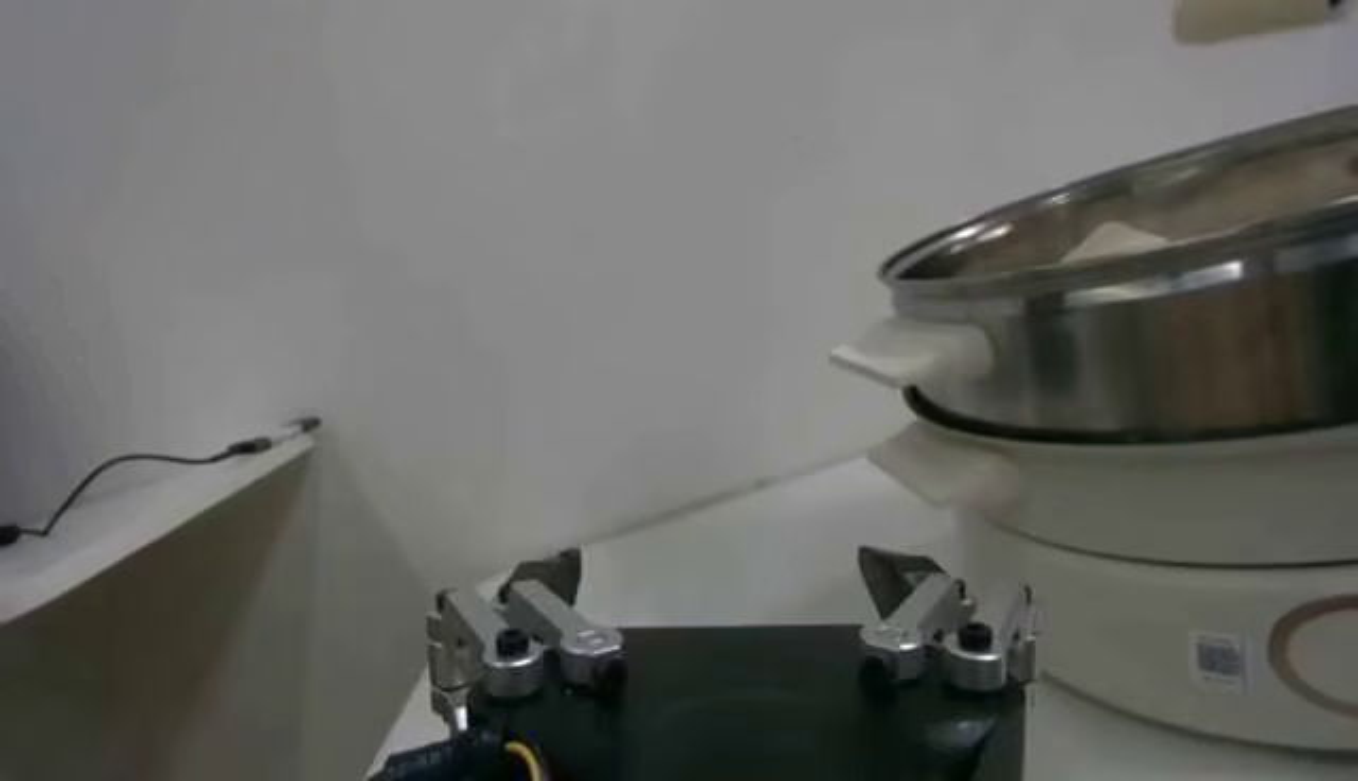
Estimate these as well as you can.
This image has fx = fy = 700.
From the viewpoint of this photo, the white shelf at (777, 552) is 23.1in away.
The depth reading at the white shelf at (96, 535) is 19.5in.
